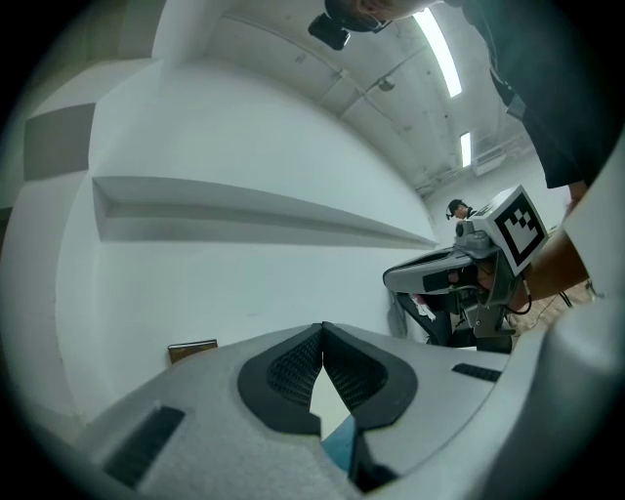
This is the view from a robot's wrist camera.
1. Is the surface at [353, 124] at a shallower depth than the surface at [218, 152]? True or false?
False
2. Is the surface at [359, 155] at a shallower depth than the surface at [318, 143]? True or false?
False
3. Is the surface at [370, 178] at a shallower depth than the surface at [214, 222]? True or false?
False
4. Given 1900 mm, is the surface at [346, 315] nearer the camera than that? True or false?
True
